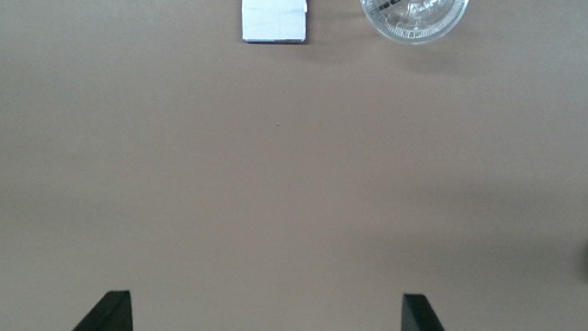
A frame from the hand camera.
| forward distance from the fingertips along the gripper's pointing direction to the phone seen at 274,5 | 395 millimetres |
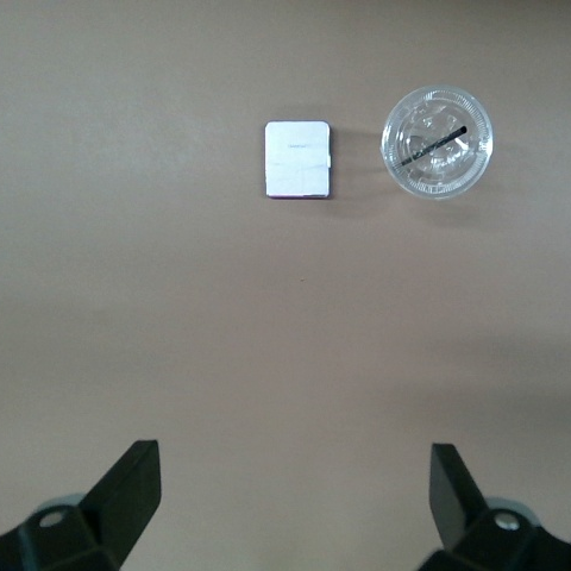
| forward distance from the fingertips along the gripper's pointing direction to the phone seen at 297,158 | 397 millimetres |
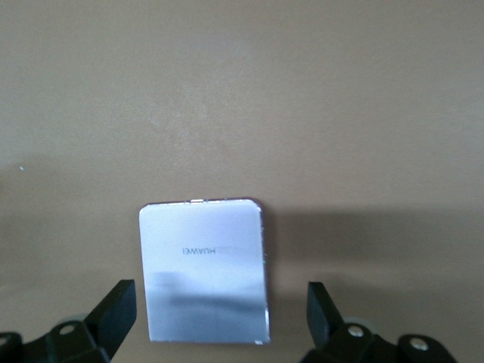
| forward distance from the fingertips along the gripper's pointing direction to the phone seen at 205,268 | 14 millimetres |
